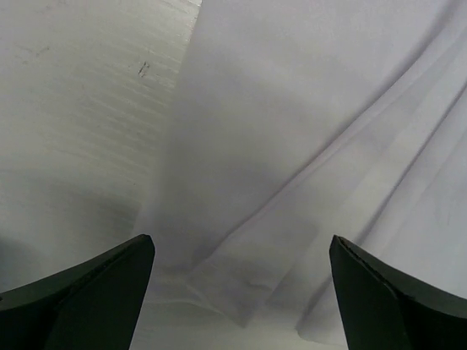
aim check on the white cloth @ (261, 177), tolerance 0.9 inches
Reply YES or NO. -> YES
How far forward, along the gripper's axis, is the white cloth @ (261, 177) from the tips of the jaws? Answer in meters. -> 0.034 meters
